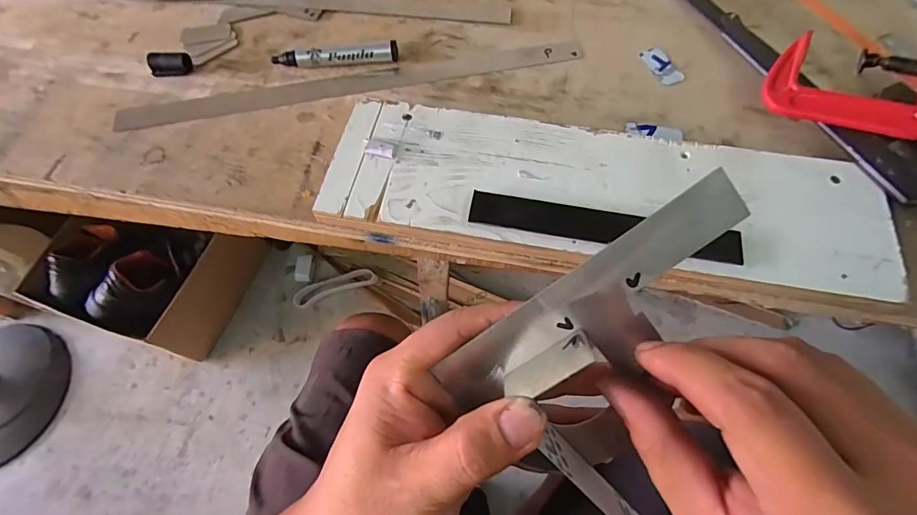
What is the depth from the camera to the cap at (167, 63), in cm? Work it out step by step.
Opposite edges: (147, 64), (193, 64)
True span across the line of sight ≈ 4.4 cm
Span in the image = 193 - 147 = 46 px
Focal length ≈ 450 px
Depth = focal length · true span / span in the image = 450 · 4.4 / 46 = 43.0 cm
